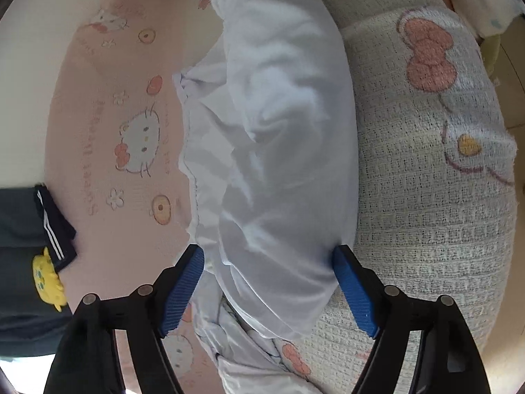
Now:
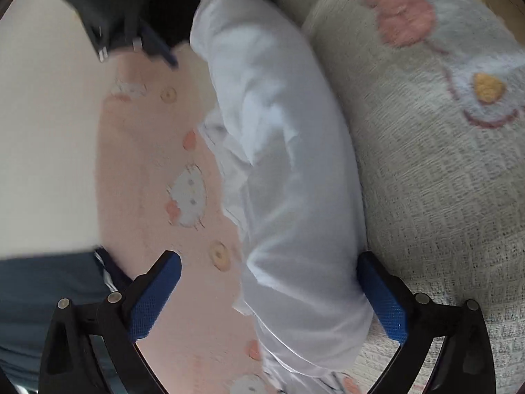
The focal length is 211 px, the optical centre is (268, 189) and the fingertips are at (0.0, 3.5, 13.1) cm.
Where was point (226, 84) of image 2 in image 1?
[245, 48]
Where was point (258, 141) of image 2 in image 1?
[268, 112]
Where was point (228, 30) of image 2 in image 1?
out of view
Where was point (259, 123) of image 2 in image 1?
[275, 96]
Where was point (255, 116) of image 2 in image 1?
[273, 88]
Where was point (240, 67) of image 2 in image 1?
[271, 35]
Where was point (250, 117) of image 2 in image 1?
[266, 88]
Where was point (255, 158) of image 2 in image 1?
[259, 126]
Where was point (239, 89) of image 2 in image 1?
[259, 58]
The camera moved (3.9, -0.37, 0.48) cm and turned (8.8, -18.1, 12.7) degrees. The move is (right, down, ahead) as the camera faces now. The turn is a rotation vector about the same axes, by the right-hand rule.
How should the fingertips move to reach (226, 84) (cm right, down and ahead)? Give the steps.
In image 1: (245, 48)
Lens distortion: noticeable, but triangulation still works here
With the camera's turn undone = (245, 48) rotated by (-8.8, 18.1, -12.7) degrees = (286, 92)
Parallax in x = 286 - 226 = 60 px
Pixels from centre = 286 - 268 = 18 px
Depth = (focal length × move right - pixels from centre × move ahead) / parallax = (211 × 3.9 - 18 × 0.48) / 60 = (822.9 - 8.64) / 60 = 814.26 / 60 = 13.6 cm
Right of the camera ≈ -3.0 cm
Down from the camera ≈ -7.5 cm
From the fingertips = (right, down, depth) - fingertips = (-3.0, -7.5, 13.6) - (0.0, 3.5, 13.1) = (-3.0, -11.0, 0.5) cm
Would closing now pinch that exact spot? no
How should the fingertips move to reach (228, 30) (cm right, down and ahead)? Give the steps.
In image 1: out of view, so can't triangulate
Depth ≈ 11.1 cm
Right of the camera ≈ -2.7 cm
Down from the camera ≈ -10.7 cm
From the fingertips = (right, down, depth) - fingertips = (-2.7, -10.7, 11.1) - (0.0, 3.5, 13.1) = (-2.7, -14.2, -2.0) cm
Would closing now pinch that exact spot? no
